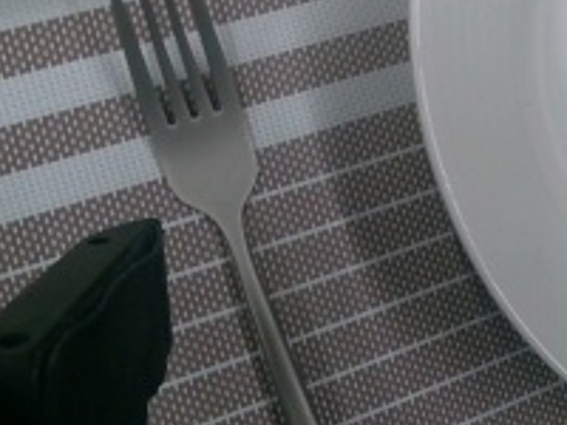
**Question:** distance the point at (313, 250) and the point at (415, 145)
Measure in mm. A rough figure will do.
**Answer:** 40 mm

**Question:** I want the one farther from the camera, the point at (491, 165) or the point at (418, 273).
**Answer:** The point at (418, 273)

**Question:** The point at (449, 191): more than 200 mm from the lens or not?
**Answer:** No

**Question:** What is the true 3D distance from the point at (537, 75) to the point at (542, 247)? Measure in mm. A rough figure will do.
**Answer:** 49 mm

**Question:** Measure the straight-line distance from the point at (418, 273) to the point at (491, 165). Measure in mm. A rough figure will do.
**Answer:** 40 mm

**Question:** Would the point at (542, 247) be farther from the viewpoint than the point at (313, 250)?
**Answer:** No

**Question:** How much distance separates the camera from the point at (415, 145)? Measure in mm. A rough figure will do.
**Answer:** 166 mm

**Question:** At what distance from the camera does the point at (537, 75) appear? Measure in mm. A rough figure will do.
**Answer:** 157 mm

